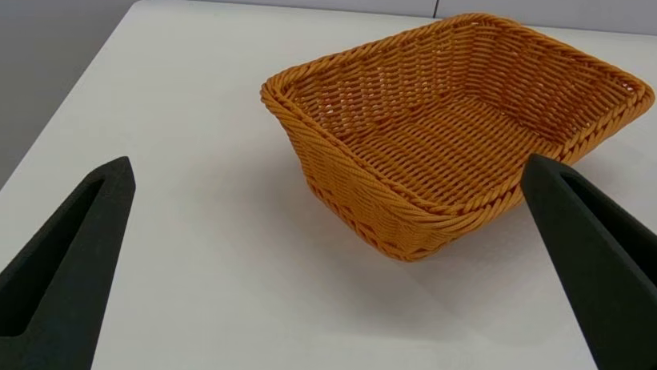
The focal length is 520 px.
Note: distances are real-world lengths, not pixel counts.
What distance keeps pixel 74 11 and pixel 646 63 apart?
75.4 centimetres

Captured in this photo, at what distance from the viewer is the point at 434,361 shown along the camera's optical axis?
1.069ft

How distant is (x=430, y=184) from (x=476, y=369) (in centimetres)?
17.1

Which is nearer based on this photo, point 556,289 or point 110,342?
point 110,342

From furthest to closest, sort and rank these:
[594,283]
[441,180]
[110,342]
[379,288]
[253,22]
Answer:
[253,22] → [441,180] → [379,288] → [110,342] → [594,283]

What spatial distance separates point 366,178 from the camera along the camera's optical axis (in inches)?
13.08

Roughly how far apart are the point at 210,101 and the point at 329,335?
0.903 ft

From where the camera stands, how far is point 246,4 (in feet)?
2.221

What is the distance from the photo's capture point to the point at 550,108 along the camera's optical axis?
509mm

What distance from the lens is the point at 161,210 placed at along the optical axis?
391 mm

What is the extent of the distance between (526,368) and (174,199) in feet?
0.909

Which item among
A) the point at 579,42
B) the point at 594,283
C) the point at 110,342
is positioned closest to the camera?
the point at 594,283

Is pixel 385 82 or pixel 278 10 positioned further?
pixel 278 10

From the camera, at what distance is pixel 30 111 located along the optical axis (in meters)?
0.791

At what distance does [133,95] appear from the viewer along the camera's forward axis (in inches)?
19.48

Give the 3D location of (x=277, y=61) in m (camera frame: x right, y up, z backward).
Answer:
(-0.058, 0.138, -0.575)

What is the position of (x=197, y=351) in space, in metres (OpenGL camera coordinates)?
(-0.080, -0.102, -0.309)

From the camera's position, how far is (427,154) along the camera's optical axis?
1.589 feet

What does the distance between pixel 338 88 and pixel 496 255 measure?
18.8cm

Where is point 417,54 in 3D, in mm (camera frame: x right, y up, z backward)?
(84, 124, -498)

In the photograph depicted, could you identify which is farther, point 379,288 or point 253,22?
point 253,22

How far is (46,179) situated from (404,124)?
325mm

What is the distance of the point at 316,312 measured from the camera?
0.342 meters
